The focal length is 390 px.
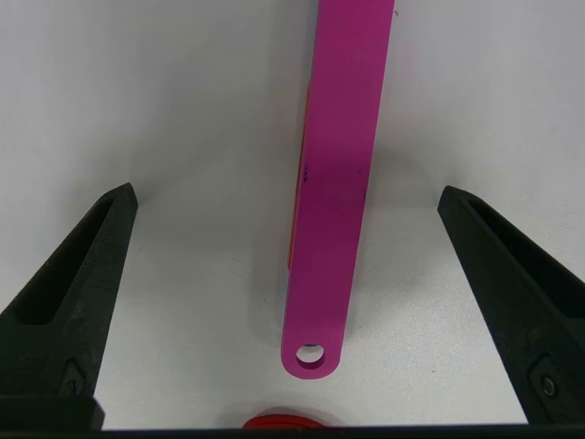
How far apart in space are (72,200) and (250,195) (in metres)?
0.058

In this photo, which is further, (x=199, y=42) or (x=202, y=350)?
(x=202, y=350)

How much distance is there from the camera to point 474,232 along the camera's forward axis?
0.105m

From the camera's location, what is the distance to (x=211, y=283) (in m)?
0.134

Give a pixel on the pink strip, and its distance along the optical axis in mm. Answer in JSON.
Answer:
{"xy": [336, 189], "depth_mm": 117}

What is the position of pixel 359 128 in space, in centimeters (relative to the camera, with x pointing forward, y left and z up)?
(11.3, -1.9, 2.6)

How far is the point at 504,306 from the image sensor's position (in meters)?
0.094

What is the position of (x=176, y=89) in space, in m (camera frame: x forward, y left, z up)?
(0.118, 0.036, 0.040)

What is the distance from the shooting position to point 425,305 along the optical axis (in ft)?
0.469

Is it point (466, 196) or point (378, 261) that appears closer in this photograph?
point (466, 196)

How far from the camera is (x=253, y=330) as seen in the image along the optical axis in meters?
0.140

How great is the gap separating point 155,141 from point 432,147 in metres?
0.089

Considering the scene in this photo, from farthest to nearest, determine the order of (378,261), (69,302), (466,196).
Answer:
1. (378,261)
2. (466,196)
3. (69,302)

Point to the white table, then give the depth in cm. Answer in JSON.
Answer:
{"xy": [27, 91], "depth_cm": 11.4}

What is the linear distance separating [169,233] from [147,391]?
0.063m

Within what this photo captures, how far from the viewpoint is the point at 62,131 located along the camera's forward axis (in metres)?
0.118

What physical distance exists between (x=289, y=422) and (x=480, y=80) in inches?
5.27

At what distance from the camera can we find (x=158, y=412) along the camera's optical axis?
14.5 centimetres

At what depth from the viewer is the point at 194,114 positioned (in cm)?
12.0
